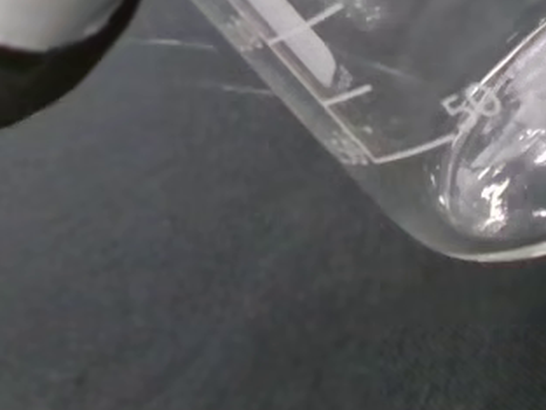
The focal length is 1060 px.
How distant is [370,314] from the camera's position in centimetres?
16.8

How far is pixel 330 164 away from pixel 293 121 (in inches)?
0.94

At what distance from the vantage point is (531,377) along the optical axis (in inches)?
5.57

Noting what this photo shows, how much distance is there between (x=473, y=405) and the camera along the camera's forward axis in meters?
0.143

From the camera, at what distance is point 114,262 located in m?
0.225

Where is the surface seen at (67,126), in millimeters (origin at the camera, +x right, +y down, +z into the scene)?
(-57, -22, 297)

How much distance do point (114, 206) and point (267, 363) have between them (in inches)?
3.31

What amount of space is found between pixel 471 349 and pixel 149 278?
8.1 centimetres

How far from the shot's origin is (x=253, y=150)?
230 mm

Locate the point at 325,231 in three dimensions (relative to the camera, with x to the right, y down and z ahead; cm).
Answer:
(0.9, 0.5, 19.2)

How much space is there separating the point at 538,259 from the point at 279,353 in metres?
0.044

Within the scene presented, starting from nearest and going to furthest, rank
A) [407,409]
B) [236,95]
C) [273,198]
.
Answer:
[407,409], [273,198], [236,95]

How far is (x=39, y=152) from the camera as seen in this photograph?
294mm

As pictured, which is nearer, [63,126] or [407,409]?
[407,409]

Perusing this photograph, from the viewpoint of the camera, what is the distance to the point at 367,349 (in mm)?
163

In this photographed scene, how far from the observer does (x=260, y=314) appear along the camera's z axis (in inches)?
7.24

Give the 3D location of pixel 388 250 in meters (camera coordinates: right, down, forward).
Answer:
(0.019, 0.008, 0.178)

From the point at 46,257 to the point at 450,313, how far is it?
116 mm

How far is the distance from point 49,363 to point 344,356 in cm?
7.0

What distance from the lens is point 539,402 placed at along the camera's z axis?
13.8 cm

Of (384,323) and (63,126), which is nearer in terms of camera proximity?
(384,323)

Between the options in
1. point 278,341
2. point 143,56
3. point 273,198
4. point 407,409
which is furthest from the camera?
point 143,56

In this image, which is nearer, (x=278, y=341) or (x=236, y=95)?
(x=278, y=341)
